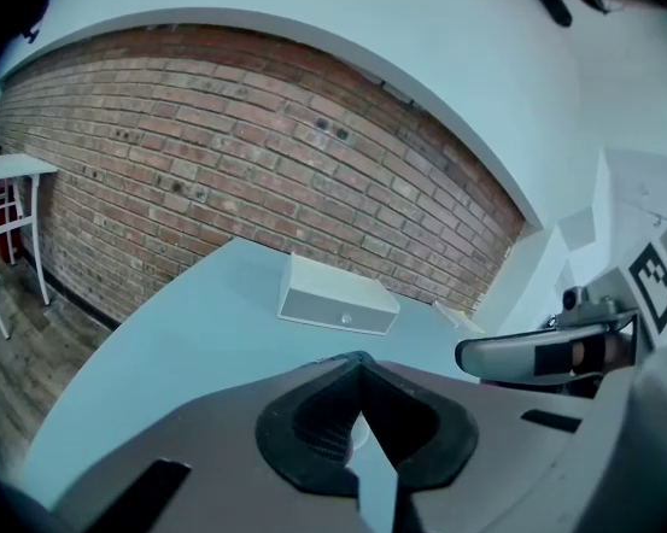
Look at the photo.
Input: I want to know how far point (235, 188) is from the rough red brick wall located at (208, 147).
[a] 6.6 in [b] 9.7 in
Output: a
Input: Order point (293, 364) and the rough red brick wall located at (208, 147) by distance to the camera: which is closest?
[a] the rough red brick wall located at (208, 147) [b] point (293, 364)
Output: b
Input: Quick one: depth of point (320, 324)?
[a] 13.2 in [b] 6.6 in
Output: a
Input: Between point (346, 283) and point (296, 173), which is at greater depth?
[a] point (346, 283) [b] point (296, 173)
Output: b
Input: How far apart are point (439, 381) and point (346, 283) in real space, point to point?
[a] 33.6 in [b] 12.8 in [c] 20.8 in
Output: b
Input: In terms of depth, which comes first from the camera: point (439, 381) or point (235, 188)?
[a] point (235, 188) [b] point (439, 381)
Output: b
Input: Estimate the distance between the camera and point (362, 160).
[a] 15.0 in [b] 44.4 in [c] 30.9 in [d] 21.5 in
Output: d
Input: If I drew a straight line from point (293, 364) to point (362, 160), how long would it be?
[a] 15.2 in [b] 23.4 in
Output: b
